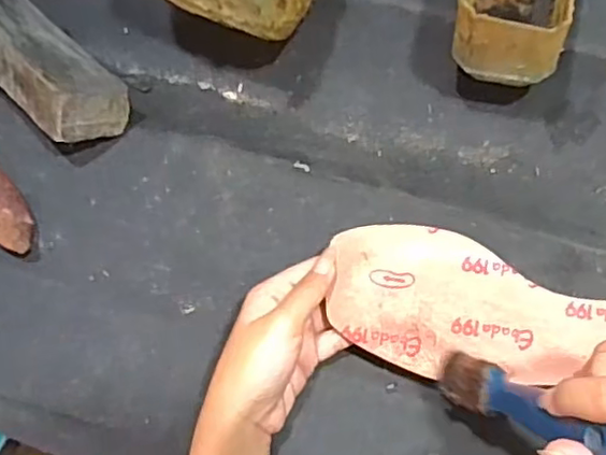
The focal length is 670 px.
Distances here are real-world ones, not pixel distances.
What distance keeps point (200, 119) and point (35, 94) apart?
107 millimetres

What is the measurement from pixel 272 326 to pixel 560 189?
23.2 centimetres

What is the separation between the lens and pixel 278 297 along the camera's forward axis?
388 mm

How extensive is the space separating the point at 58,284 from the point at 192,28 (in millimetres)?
218

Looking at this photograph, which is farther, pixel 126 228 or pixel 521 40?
pixel 126 228

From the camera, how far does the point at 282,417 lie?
0.38 meters

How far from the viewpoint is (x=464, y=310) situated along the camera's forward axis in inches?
15.19

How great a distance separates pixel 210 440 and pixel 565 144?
315 millimetres

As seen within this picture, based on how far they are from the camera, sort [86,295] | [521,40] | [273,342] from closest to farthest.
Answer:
[273,342], [521,40], [86,295]

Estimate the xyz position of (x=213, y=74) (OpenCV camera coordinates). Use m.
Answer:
(-0.065, -0.114, 0.540)

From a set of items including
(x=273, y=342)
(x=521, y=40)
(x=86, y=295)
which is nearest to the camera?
(x=273, y=342)

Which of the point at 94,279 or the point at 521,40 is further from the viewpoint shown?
the point at 94,279

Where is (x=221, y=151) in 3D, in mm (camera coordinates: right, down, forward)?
(-53, -50, 477)

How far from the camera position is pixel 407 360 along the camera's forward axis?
1.259 ft

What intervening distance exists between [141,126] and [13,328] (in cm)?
15.8

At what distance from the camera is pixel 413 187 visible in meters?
0.46

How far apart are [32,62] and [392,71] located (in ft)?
0.78

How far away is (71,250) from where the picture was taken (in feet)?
1.53

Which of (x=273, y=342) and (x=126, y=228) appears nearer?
(x=273, y=342)

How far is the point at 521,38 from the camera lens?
405mm

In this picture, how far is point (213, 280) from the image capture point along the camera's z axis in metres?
0.45

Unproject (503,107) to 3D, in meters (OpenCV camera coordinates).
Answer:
(0.147, -0.087, 0.486)

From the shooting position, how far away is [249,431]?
36.3 cm
